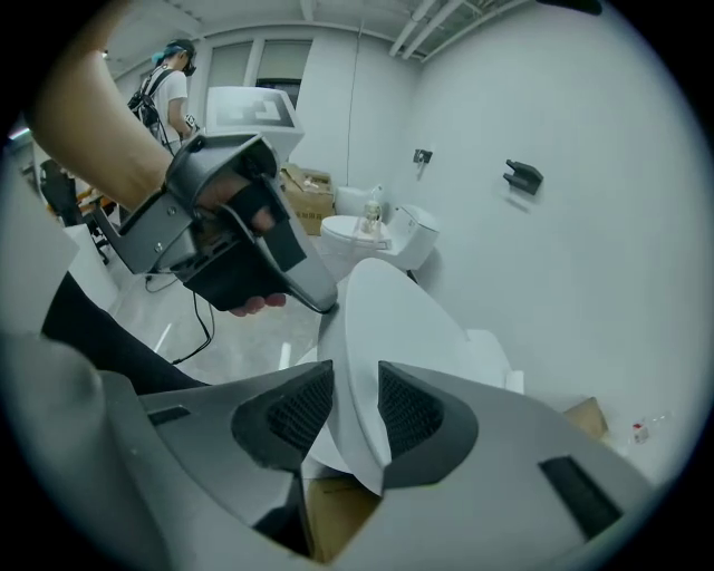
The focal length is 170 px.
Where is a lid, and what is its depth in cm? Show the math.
Position in the image: (346, 226)
Edge pixels: (322, 222), (389, 238)
Size in the image = √((389 - 322)² + (238 - 222)²) = 69 px
True size ≈ 42.9 cm
Depth = focal length × true size / size in the image = 170 × 42.9 / 69 = 105.7 cm
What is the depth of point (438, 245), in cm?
116.4
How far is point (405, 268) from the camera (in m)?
1.10
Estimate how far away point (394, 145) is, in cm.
206.7
